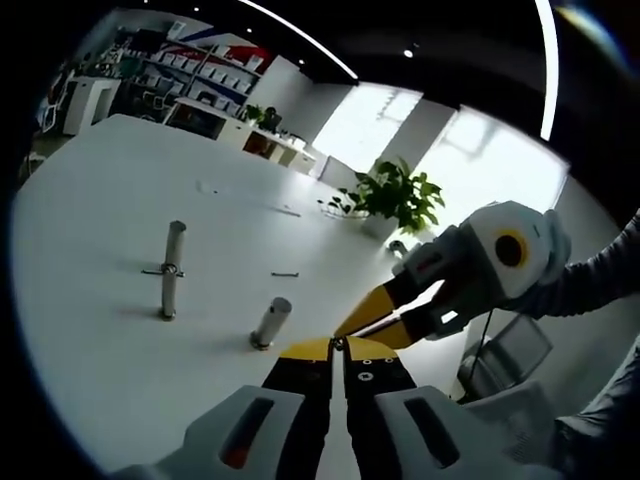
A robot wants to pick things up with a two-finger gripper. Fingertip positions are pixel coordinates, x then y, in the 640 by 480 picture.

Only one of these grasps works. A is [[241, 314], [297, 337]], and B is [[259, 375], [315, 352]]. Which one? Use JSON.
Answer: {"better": "A", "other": "misses"}

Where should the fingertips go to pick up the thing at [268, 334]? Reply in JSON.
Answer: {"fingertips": [[252, 312], [288, 336]]}

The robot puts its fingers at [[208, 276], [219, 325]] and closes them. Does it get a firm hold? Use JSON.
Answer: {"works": false, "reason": "misses"}

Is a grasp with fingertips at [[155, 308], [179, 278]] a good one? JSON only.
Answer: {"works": true}

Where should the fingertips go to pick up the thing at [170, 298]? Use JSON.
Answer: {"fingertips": [[151, 289], [186, 295]]}

